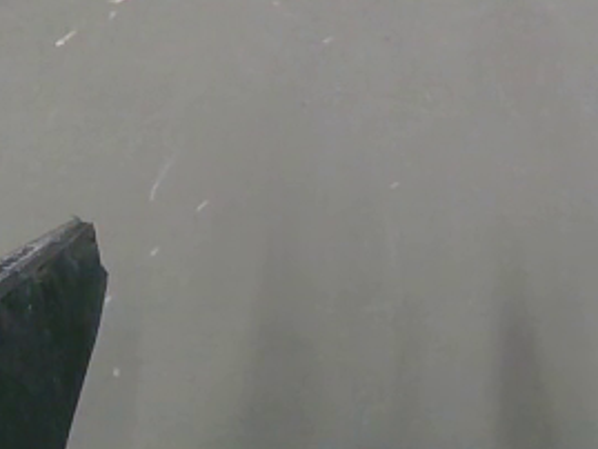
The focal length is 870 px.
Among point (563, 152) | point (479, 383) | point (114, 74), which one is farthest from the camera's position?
point (114, 74)

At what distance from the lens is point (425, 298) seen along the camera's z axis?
226 millimetres

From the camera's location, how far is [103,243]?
0.24m

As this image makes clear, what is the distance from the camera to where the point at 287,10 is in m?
0.27

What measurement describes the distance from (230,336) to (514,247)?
77 millimetres

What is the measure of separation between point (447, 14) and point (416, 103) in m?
0.03

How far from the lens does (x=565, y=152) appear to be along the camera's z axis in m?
0.24

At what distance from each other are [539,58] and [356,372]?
0.352ft

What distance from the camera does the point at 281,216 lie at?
24.2cm

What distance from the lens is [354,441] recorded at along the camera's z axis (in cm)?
21.4

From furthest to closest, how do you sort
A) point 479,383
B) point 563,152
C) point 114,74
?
point 114,74 → point 563,152 → point 479,383

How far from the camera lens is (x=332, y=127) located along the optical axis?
251 mm

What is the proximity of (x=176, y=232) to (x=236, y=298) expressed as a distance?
0.087 feet

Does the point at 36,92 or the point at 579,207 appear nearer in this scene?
the point at 579,207

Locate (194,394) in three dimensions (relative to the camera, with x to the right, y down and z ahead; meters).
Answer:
(-0.025, 0.041, 0.225)

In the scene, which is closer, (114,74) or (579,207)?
(579,207)

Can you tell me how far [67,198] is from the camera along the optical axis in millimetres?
253

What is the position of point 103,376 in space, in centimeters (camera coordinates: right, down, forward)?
(-4.8, 3.8, 23.0)

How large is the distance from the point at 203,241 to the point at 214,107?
42mm

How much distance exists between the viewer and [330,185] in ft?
0.80

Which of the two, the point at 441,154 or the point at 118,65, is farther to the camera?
the point at 118,65

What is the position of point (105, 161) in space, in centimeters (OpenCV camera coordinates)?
(-5.5, -1.9, 25.7)

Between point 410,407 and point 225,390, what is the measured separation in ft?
0.15
